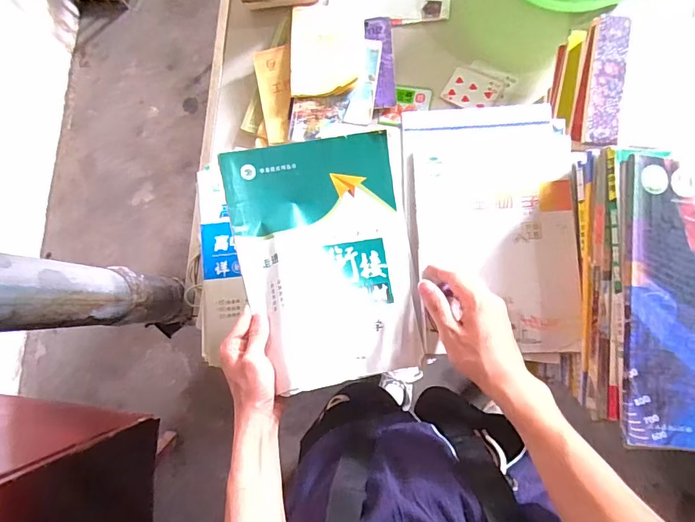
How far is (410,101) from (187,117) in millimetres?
963

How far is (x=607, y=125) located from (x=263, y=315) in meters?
0.49

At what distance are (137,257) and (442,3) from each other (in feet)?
3.56

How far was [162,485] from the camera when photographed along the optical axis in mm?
1294

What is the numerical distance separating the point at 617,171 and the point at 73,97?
1.59 meters

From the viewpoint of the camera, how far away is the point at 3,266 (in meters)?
0.40

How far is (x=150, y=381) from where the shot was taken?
1.35 m

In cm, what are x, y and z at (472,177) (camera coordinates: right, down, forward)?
(15.4, -10.3, 55.1)

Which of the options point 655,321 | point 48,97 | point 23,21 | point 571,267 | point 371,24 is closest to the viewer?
point 655,321

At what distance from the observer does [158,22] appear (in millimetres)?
1420

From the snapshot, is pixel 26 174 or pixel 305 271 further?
pixel 26 174

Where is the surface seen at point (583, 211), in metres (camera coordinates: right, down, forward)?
(0.271, -0.057, 0.517)

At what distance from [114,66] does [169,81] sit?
19.0 cm

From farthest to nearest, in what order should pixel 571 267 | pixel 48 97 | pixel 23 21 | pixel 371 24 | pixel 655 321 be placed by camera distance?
pixel 48 97 → pixel 23 21 → pixel 371 24 → pixel 571 267 → pixel 655 321

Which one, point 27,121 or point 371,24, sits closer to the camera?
point 371,24

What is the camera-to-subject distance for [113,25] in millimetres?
1406

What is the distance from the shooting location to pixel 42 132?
135.3cm

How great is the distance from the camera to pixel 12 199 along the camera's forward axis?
4.186 feet

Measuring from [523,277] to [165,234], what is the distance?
117.8cm

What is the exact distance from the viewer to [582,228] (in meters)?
0.52

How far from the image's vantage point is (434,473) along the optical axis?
420 mm

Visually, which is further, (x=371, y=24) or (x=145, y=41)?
(x=145, y=41)

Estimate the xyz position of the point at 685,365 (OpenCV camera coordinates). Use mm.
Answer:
(330, 103, 446)
